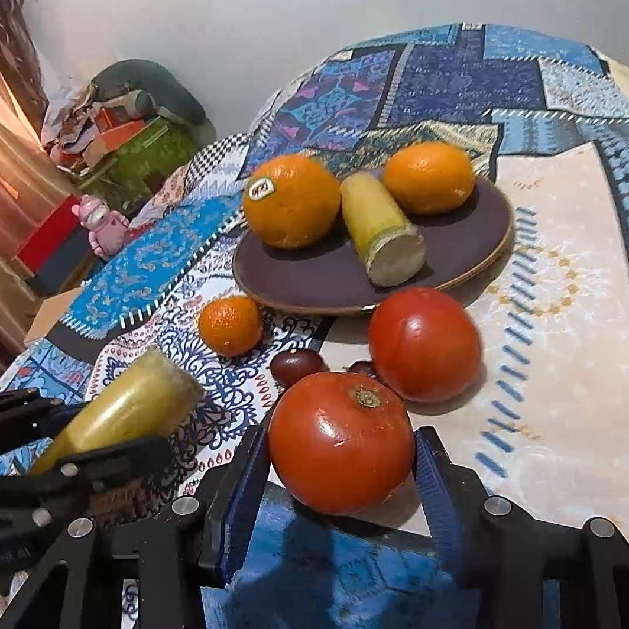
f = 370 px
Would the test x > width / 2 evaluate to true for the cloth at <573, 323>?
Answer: Yes
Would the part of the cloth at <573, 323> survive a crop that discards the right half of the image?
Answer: No
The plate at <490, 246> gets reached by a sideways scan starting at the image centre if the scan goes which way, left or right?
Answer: Right
